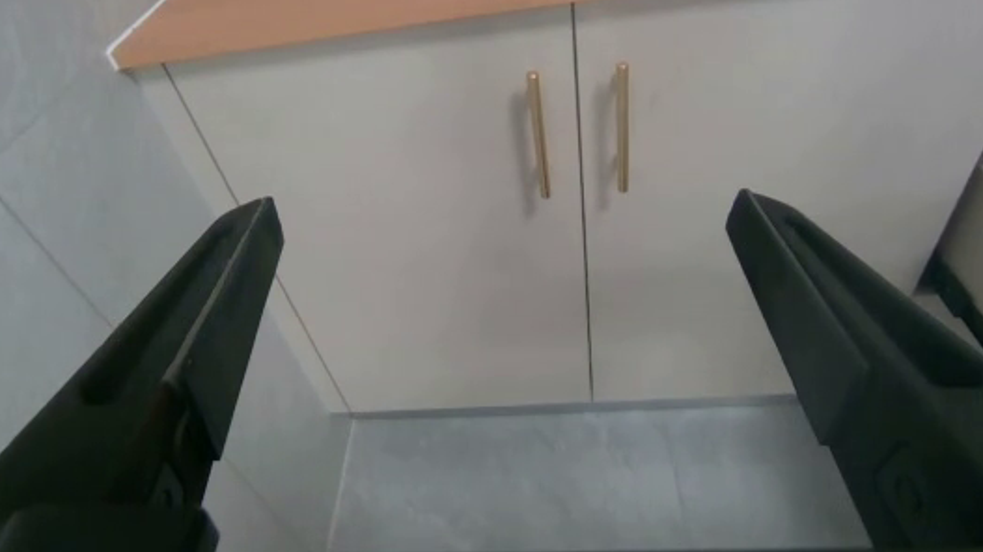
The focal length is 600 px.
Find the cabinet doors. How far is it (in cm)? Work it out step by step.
Pixel: (616, 219)
Edges: (585, 183), (974, 165)
Apparent size = √((974 − 585)² + (183 − 165)²) = 389 px
Real size ≈ 41.0 cm
Distance = focal length × real size / apparent size = 600 × 41.0 / 389 = 63.2 cm
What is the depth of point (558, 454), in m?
1.016
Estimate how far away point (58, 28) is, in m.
0.513
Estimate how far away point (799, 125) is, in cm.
59.8
